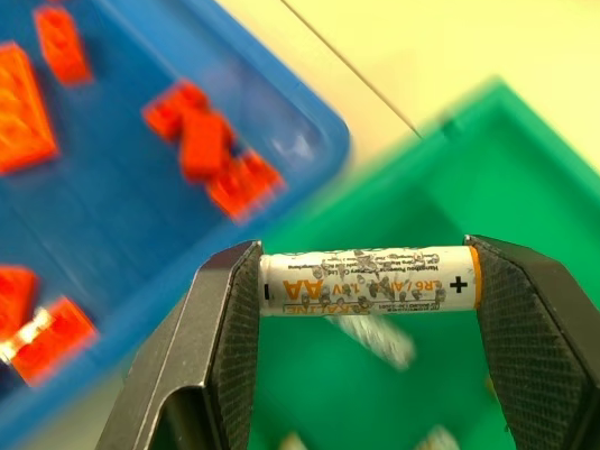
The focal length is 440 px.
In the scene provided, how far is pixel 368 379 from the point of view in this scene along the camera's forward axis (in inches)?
7.59

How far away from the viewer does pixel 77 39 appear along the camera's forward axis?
24.6cm

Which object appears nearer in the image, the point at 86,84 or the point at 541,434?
the point at 541,434

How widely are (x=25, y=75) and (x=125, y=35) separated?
5.8 cm

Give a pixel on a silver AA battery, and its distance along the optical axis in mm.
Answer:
[365, 281], 94 mm

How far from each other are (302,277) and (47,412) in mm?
112

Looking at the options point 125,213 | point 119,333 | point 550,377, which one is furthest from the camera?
point 125,213

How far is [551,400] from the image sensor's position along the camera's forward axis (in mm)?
65

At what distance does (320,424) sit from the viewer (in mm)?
186

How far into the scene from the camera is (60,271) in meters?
0.20

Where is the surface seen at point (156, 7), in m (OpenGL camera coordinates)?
(-0.080, 0.121, -0.244)

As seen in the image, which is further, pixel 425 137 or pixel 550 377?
pixel 425 137

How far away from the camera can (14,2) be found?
0.26 meters

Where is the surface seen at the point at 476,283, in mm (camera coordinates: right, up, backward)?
(37, -12, -94)

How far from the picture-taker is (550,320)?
0.216 ft

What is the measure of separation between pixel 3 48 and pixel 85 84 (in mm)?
49

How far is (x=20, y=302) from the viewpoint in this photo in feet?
0.62

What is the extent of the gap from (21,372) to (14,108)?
0.444 feet
